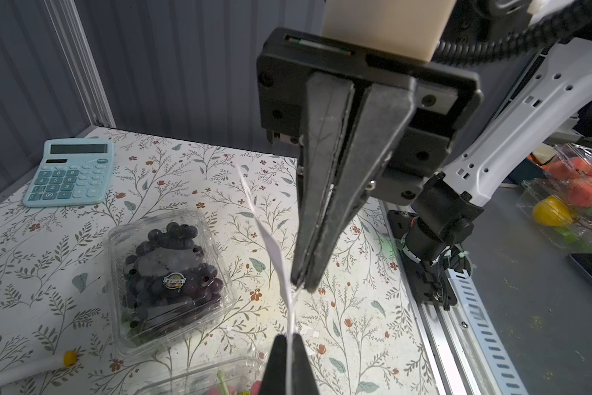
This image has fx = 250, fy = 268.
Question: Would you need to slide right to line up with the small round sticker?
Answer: no

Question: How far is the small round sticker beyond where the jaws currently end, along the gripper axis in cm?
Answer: 16.4 cm

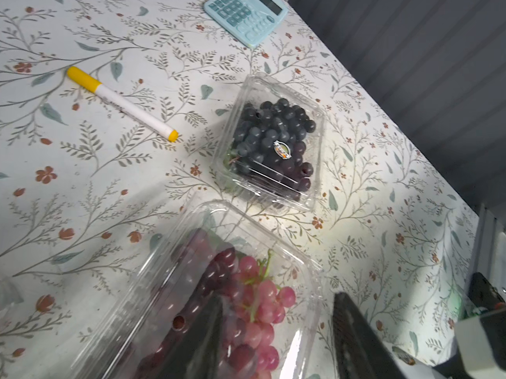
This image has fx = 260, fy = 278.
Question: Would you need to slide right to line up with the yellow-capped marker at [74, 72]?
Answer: no

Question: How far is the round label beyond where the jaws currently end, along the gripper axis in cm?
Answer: 22.3 cm

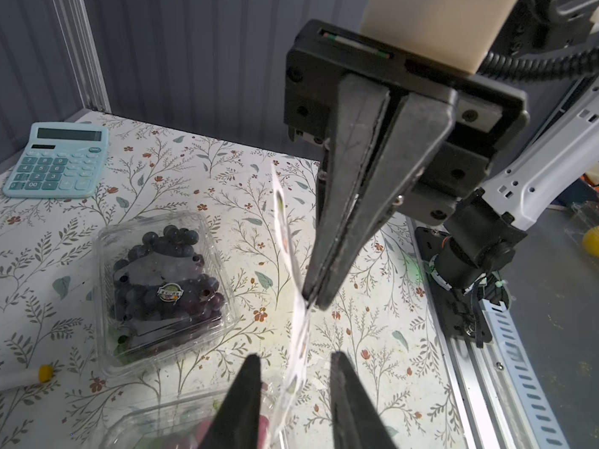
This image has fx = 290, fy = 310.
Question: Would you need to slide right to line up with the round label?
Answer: no

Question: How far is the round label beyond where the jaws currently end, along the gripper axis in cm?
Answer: 16.7 cm

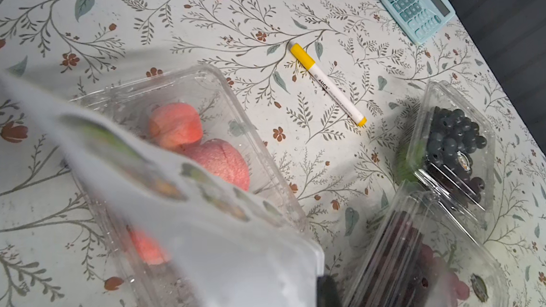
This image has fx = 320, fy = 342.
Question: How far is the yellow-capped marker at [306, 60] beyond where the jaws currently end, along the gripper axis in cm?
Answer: 35.3 cm

